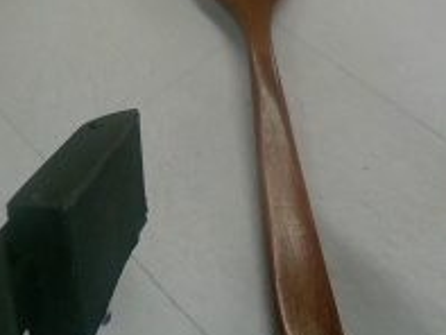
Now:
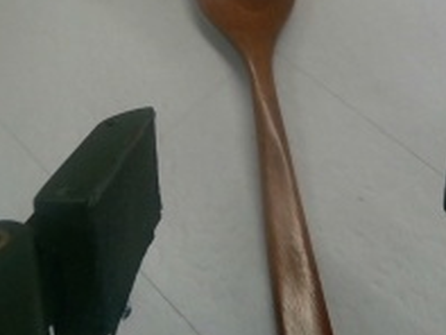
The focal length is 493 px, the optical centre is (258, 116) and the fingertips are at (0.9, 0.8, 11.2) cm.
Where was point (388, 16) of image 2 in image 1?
out of view
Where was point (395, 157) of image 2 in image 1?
[403, 127]
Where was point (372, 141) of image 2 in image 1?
[378, 111]
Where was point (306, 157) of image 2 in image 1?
[307, 124]
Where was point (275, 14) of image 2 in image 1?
out of view
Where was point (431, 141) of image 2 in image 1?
[441, 112]
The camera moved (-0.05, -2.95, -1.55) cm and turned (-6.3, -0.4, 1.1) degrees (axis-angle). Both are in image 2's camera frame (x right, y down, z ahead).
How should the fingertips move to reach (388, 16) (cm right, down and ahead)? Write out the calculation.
Match in image 1: out of view, so can't triangulate
Depth by eye ≈ 20.4 cm
Right of the camera = (x - centre x) * depth / focal length = (388 - 258) * 20.4 / 493 = 5.4 cm
Down from the camera = (y - centre y) * depth / focal length = (16 - 116) * 20.4 / 493 = -4.1 cm
Offset = (right, down, depth) - fingertips = (5.4, -4.1, 20.4) - (0.9, 0.8, 11.2) = (4.5, -4.9, 9.2) cm
Between the fingers? no
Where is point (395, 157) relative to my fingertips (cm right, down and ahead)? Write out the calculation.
Match in image 1: (403, 127)
Lens distortion: small
With the camera's turn undone = (403, 127) rotated by (6.3, 0.4, -1.1) degrees = (407, 70)
Parallax in y = 70 - 157 = -87 px
Pixels from centre = 70 - 116 = -46 px
Depth = (focal length * move down - pixels from centre * move ahead) / parallax = (493 * (-2.95) - (-46) * (-1.55)) / (-87) = (-1454.35 - 71.3) / (-87) = -1525.65 / (-87) = 17.5 cm
Right of the camera = (x - centre x) * depth / focal length = (395 - 258) * 17.5 / 493 = 4.9 cm
Down from the camera = (y - centre y) * depth / focal length = (157 - 116) * 17.5 / 493 = 1.5 cm
Offset = (right, down, depth) - fingertips = (4.9, 1.5, 17.5) - (0.9, 0.8, 11.2) = (4.0, 0.7, 6.3) cm
Between the fingers? no
